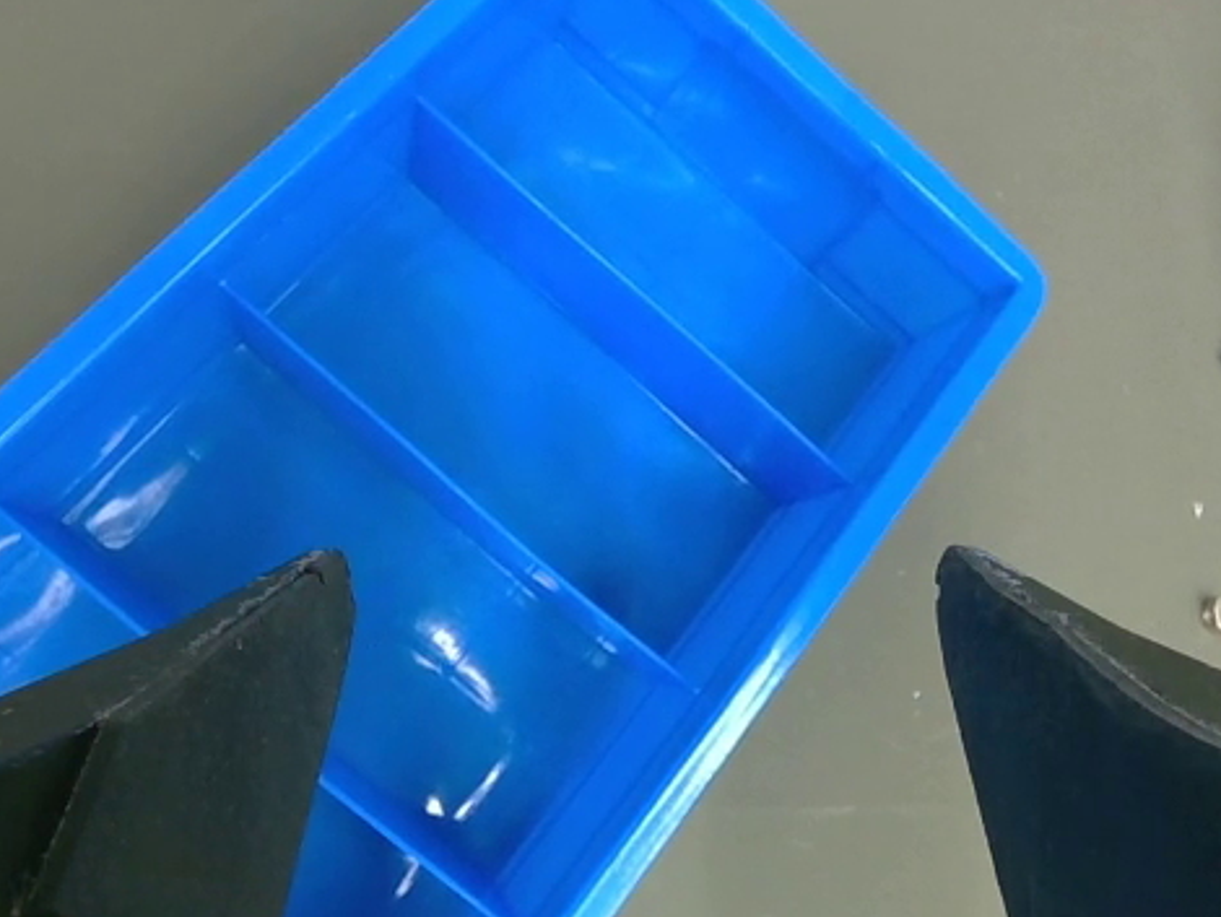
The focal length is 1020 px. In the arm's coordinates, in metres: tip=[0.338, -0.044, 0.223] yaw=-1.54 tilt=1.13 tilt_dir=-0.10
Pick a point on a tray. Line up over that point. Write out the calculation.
Tray: pixel (933, 235)
Where the gripper would land: (488, 642)
Error right in the picture ≈ 0.133 m
Error up in the picture ≈ 0.130 m
Picture right, in the arm's axes = (cos(yaw), sin(yaw)) = (cos(-1.54), sin(-1.54)) = (0.031, -1.000)
Picture up, in the arm's axes = (-sin(yaw), cos(yaw)) = (1.000, 0.031)
Move = error right × picture right + error up × picture up = 0.133 × (0.031, -1.000) + 0.130 × (1.000, 0.031) = (0.134, -0.129) m
Goal = tip + move = (0.338, -0.044) + (0.134, -0.129) = (0.472, -0.173) m
Length of the move = √(0.134² + (-0.129)²) = 0.186 m
Already lined up (within 0.02 m)? 0.186 ≥ 0.02, so no
